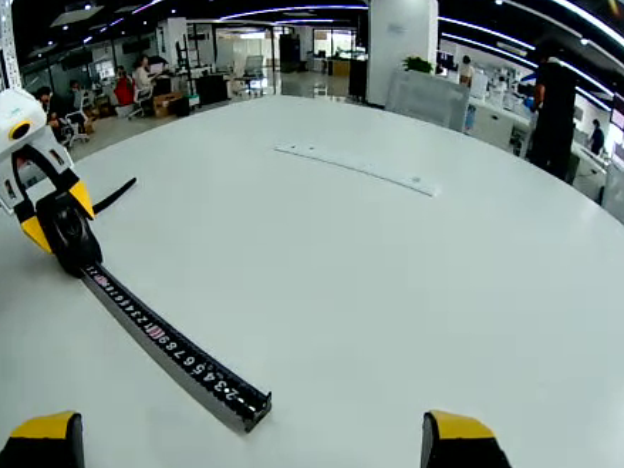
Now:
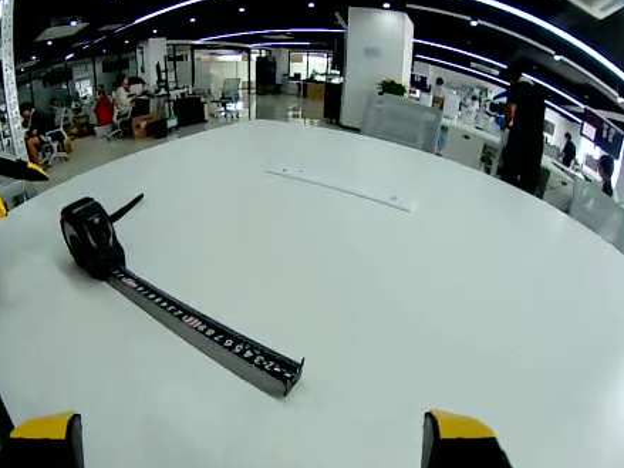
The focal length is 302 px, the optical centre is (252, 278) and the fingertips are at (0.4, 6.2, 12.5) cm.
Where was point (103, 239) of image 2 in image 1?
[72, 235]
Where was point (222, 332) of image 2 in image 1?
[185, 346]
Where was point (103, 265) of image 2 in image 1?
[76, 262]
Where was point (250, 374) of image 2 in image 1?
[210, 403]
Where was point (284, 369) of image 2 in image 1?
[248, 400]
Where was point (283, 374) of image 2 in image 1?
[247, 407]
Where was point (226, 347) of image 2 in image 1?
[185, 367]
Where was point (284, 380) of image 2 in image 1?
[248, 415]
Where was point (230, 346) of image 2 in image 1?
[191, 365]
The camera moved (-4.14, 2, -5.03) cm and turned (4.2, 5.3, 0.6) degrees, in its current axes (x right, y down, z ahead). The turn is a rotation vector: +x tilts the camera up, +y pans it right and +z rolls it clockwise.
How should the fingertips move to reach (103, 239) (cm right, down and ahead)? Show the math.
Same point in image 1: (72, 235)
Lens distortion: too large to triangulate
Estimated depth: about 30.3 cm
Right of the camera: about -16.6 cm
Down from the camera: about -4.3 cm
Offset = (right, down, depth) - fingertips = (-16.6, -4.3, 30.3) - (0.4, 6.2, 12.5) = (-17.0, -10.5, 17.8) cm
Between the fingers? no
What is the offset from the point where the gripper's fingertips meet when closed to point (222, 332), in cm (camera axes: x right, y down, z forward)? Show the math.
Same point in image 1: (185, 346)
Lens distortion: small
With the camera's turn undone = (185, 346) rotated by (-4.2, -5.3, -0.6) degrees = (154, 373)
Parallax in x = 154 - 222 = -68 px
Pixels from centre = 154 - 252 = -98 px
Depth = (focal length * move right - pixels from centre * move ahead) / parallax = (302 * (-4.14) - (-98) * (-5.03)) / (-68) = (-1250.28 - 492.94) / (-68) = -1743.22 / (-68) = 25.6 cm
Right of the camera = (x - centre x) * depth / focal length = (222 - 252) * 25.6 / 302 = -2.5 cm
Down from the camera = (y - centre y) * depth / focal length = (332 - 278) * 25.6 / 302 = 4.6 cm
Offset = (right, down, depth) - fingertips = (-2.5, 4.6, 25.6) - (0.4, 6.2, 12.5) = (-2.9, -1.6, 13.1) cm
Between the fingers? no
